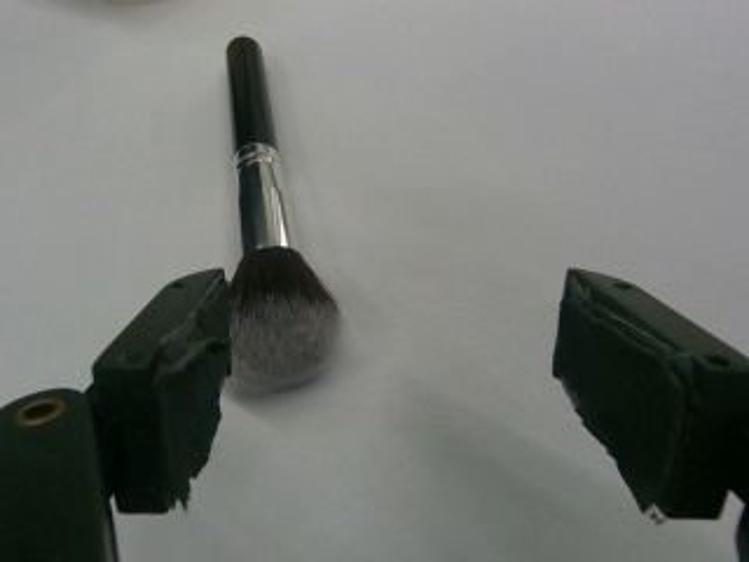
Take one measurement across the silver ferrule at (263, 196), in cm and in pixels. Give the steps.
Physical span ≈ 1.3 cm
Opposite edges: (239, 200), (279, 195)
Span in pixels = √((279 - 239)² + (200 - 195)²) = 40 px
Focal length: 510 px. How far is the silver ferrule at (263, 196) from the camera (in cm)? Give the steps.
Distance from the camera = focal length · physical span / span in pixels = 510 · 1.3 / 40 = 16.6 cm
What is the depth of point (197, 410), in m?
0.080
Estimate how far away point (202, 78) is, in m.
0.237
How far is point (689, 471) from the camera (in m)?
0.068
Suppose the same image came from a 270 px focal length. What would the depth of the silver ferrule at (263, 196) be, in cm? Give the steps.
Distance from the camera = focal length · physical span / span in pixels = 270 · 1.3 / 40 = 8.8 cm
